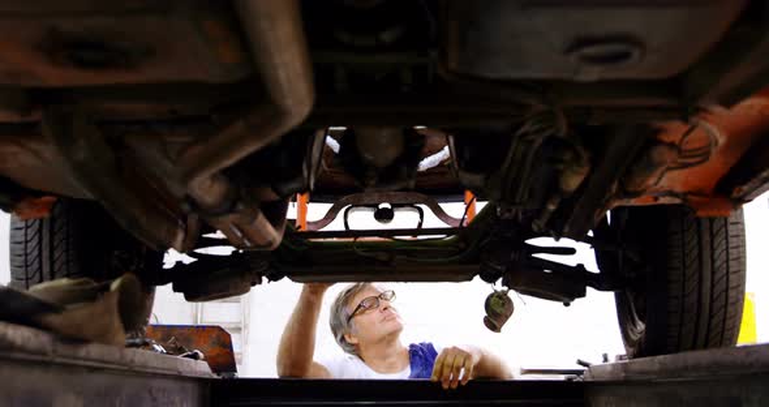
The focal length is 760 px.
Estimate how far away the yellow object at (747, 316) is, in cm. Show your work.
Opposite edges: (747, 292), (747, 344)
True span ≈ 36.8 cm
Span in the image = 344 - 292 = 52 px
Distance = focal length × true span / span in the image = 760 × 36.8 / 52 = 537.8 cm
